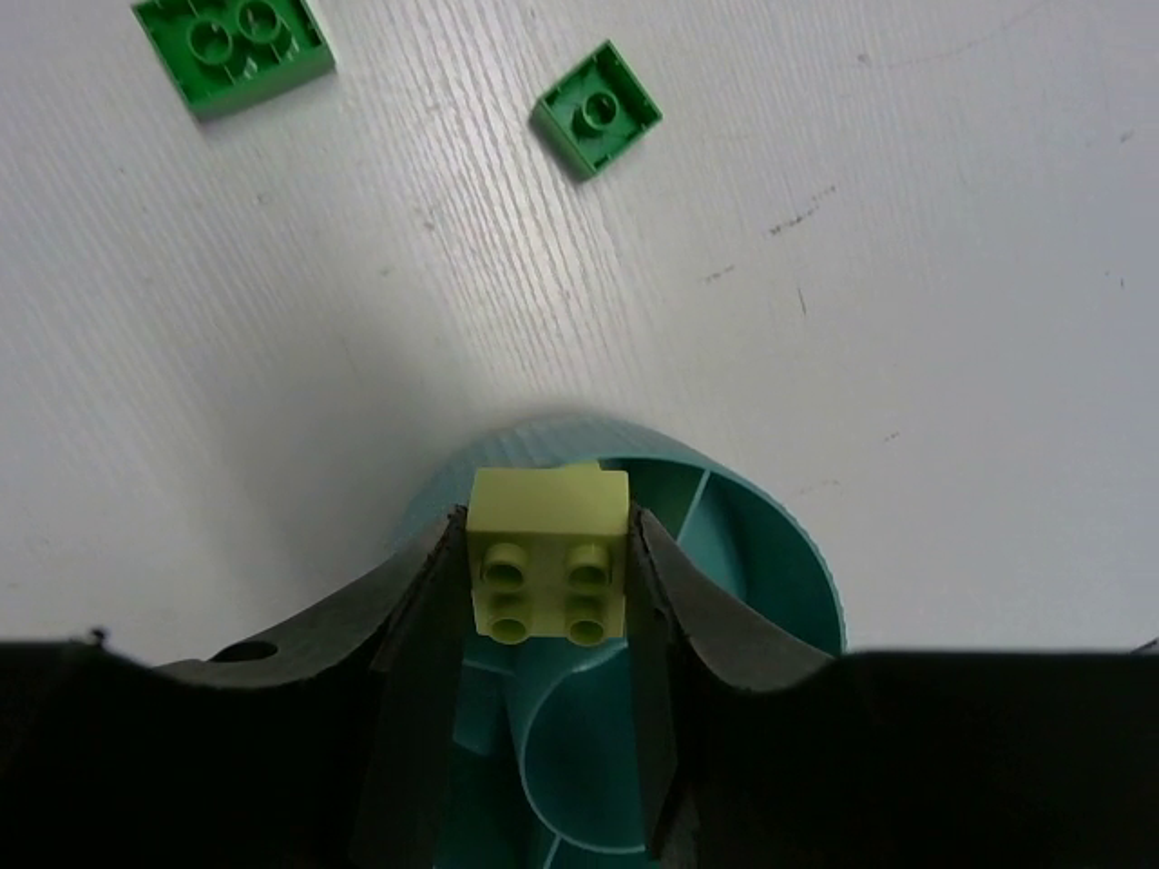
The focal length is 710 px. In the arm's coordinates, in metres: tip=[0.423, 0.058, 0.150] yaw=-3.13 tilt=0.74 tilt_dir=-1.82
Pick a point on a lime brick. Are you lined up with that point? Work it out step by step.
Lime brick: at (549, 553)
Where the gripper would land if lowered straight down: (550, 523)
Gap right in the image: about -0.003 m
Gap up in the image: about -0.002 m
Image right, in the arm's axes = (cos(yaw), sin(yaw)) = (cos(-3.13), sin(-3.13)) = (-1.000, -0.012)
Image up, in the arm's axes = (-sin(yaw), cos(yaw)) = (0.012, -1.000)
Move = gap right * image right + gap up * image up = -0.003 * (-1.000, -0.012) + (-0.002) * (0.012, -1.000) = (0.003, 0.002) m
New position = tip + move = (0.423, 0.058) + (0.003, 0.002) = (0.426, 0.060) m
Distance to move = sqrt(0.003^2 + 0.002^2) = 0.004 m
Lined up (within 0.02 m)? 0.004 < 0.02, so yes
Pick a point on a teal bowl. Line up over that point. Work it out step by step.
Teal bowl: at (770, 544)
Where the gripper would land if lowered straight down: (550, 523)
Gap right in the image: about 0.080 m
Gap up in the image: about -0.027 m
Image right, in the arm's axes = (cos(yaw), sin(yaw)) = (cos(-3.13), sin(-3.13)) = (-1.000, -0.012)
Image up, in the arm's axes = (-sin(yaw), cos(yaw)) = (0.012, -1.000)
Move = gap right * image right + gap up * image up = 0.080 * (-1.000, -0.012) + (-0.027) * (0.012, -1.000) = (-0.080, 0.026) m
New position = tip + move = (0.423, 0.058) + (-0.080, 0.026) = (0.343, 0.084) m
Distance to move = sqrt((-0.080)^2 + 0.026^2) = 0.084 m
Lined up before the move (within 0.02 m)? 0.084 >= 0.02, so no
